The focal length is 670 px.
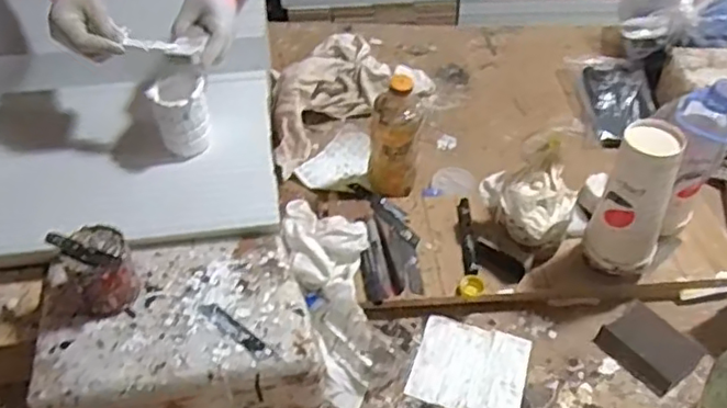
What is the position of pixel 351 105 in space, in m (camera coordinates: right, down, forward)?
(-0.019, -0.159, 1.076)

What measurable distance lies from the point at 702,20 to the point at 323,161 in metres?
0.641

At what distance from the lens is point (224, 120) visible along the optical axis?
905mm

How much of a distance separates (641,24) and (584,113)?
17.2 centimetres

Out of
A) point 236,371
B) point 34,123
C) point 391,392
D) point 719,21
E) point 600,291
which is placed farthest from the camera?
point 719,21

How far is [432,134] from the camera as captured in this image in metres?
1.065

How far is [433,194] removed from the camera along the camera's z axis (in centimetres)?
93.4

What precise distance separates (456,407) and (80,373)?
0.390 meters

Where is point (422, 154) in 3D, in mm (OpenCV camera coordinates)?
(91, -77, 1030)

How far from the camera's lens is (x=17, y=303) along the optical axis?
72.9 cm

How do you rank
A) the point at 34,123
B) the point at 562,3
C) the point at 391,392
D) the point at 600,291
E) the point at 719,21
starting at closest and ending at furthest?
the point at 391,392
the point at 600,291
the point at 34,123
the point at 719,21
the point at 562,3

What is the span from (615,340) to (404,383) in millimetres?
257

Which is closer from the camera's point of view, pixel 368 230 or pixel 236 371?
pixel 236 371

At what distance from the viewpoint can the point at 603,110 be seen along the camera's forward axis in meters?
1.083

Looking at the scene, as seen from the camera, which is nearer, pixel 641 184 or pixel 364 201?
pixel 641 184

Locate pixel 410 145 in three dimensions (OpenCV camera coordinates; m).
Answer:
(0.062, -0.078, 0.886)

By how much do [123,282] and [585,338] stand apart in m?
0.534

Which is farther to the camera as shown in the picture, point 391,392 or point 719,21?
point 719,21

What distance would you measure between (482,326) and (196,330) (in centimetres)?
34.8

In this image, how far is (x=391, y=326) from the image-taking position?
80.9cm

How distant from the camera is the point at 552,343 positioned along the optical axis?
800 millimetres

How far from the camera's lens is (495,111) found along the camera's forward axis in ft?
3.592

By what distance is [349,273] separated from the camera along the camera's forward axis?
0.803m
